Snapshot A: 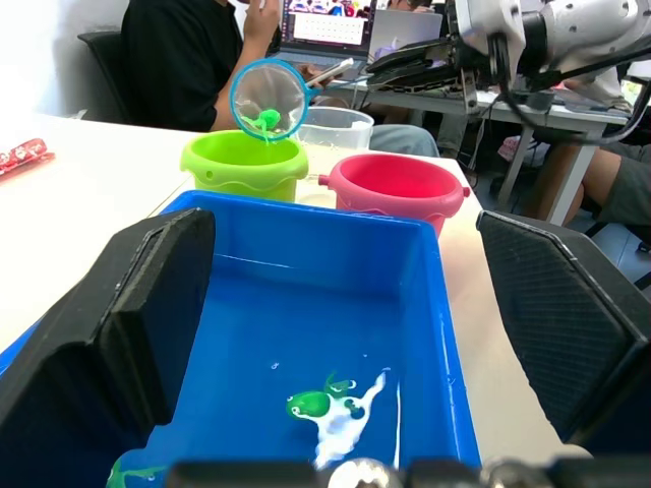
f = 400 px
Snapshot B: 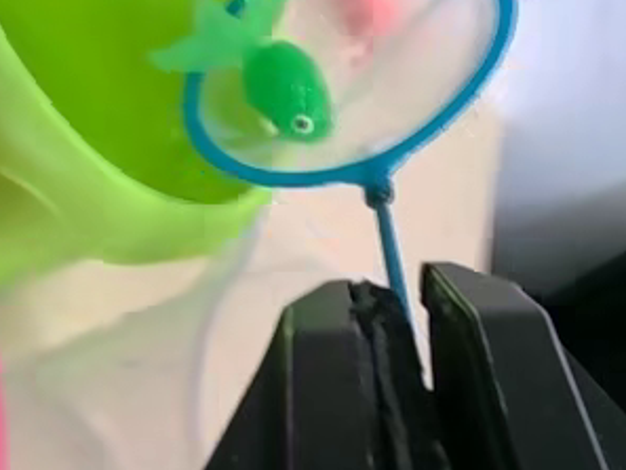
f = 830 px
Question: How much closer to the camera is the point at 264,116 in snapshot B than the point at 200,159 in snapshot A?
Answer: 5.8in.

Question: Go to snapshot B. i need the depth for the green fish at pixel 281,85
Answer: 7.4in.

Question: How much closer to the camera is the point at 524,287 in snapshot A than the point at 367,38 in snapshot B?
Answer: 4.4in.

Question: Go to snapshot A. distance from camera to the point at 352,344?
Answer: 10.7in.

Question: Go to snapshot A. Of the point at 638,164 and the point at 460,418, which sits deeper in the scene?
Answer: The point at 638,164.

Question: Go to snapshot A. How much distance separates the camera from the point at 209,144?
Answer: 14.9in.

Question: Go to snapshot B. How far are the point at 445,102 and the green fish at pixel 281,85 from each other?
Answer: 1.4in.

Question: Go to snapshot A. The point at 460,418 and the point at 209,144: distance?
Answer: 12.5in.

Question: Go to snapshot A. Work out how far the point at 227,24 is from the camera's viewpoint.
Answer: 38.8in.

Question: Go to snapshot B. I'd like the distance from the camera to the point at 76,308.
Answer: 10.2in.

